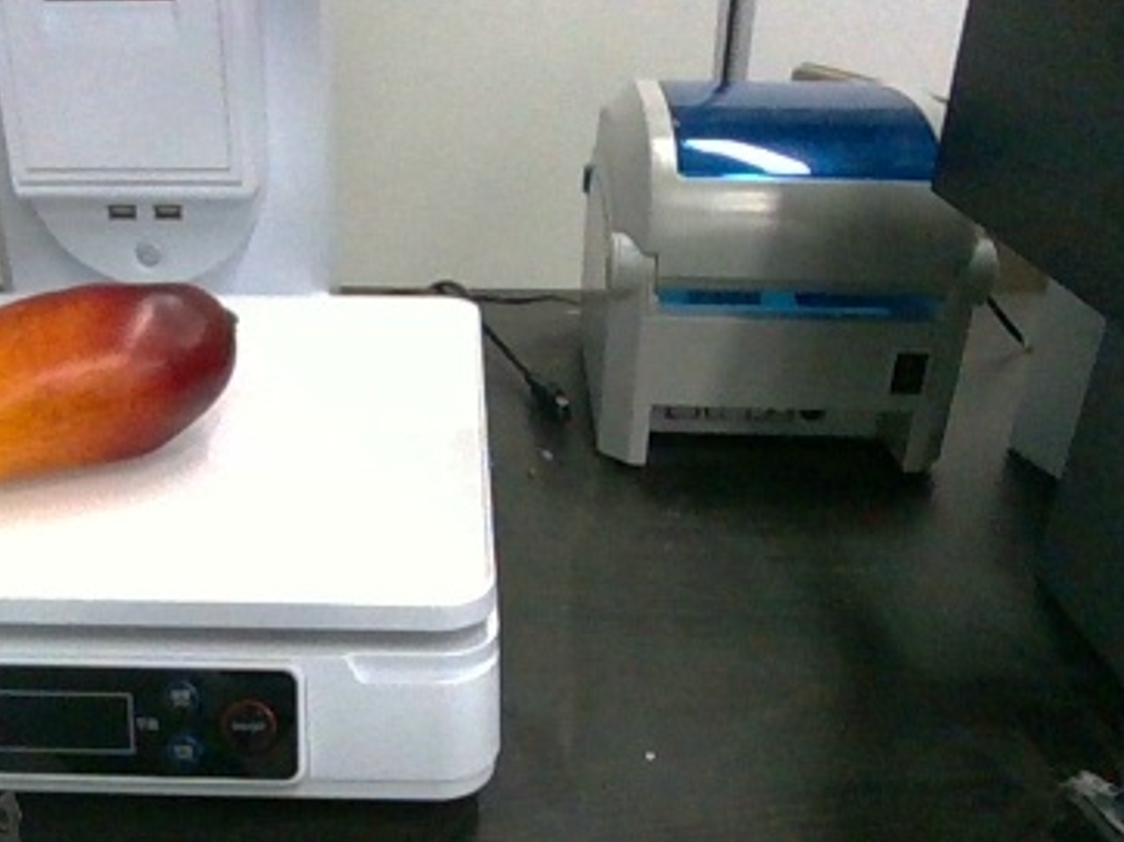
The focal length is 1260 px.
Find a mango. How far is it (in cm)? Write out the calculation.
Position in the image: (79, 377)
Endpoints: (54, 294), (85, 465)
Size in the image = √((85 − 54)² + (465 − 294)²) = 174 px
Actual size ≈ 5.9 cm
Depth = focal length × actual size ÷ size in the image = 1260 × 5.9 ÷ 174 = 42.7 cm
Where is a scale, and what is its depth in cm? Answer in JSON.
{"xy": [135, 626], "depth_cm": 37.5}
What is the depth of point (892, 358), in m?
0.613
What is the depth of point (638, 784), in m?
0.433
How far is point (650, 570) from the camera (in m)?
0.563
